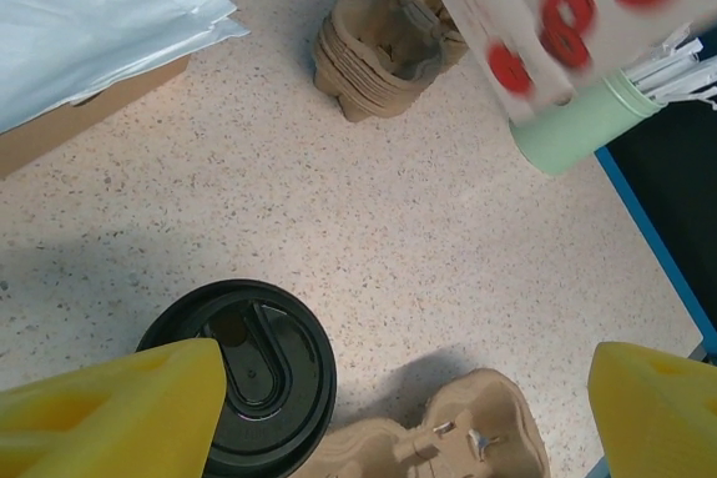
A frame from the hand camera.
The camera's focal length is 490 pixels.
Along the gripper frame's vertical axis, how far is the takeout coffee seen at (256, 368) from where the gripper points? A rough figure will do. Shift 9 centimeters down.
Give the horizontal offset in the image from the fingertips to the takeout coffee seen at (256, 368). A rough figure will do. It's 6 centimeters to the left.
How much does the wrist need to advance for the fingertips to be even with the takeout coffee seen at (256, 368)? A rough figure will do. About 8 centimeters along the axis.
